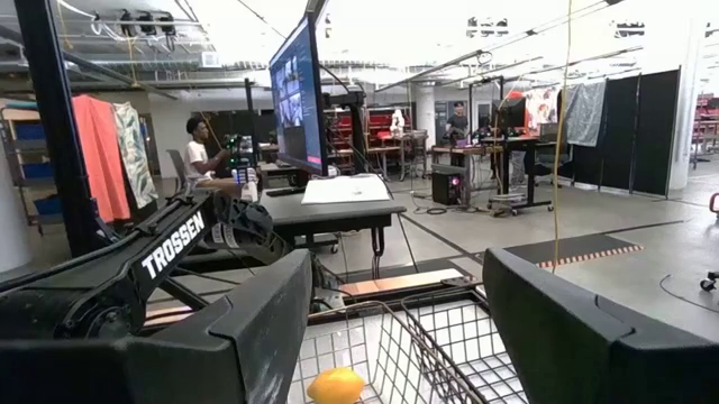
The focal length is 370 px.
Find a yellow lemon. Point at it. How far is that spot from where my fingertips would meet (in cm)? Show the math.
Where the fingertips would meet: pixel (400, 266), depth ~ 10.9 cm
Yellow lemon: pixel (338, 385), depth ~ 50.7 cm
Forward = object depth - fingertip depth = 50.7 - 10.9 = 39.8 cm
Right of the fingertips ~ -4.8 cm
Down from the fingertips ~ 23.5 cm
Straight-line distance = sqrt(forward**2 + right**2 + down**2) = sqrt(39.8**2 + (-4.8)**2 + 23.5**2) = 46.5 cm
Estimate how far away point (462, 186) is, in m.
5.528
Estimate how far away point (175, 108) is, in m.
5.573
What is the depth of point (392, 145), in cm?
628.1
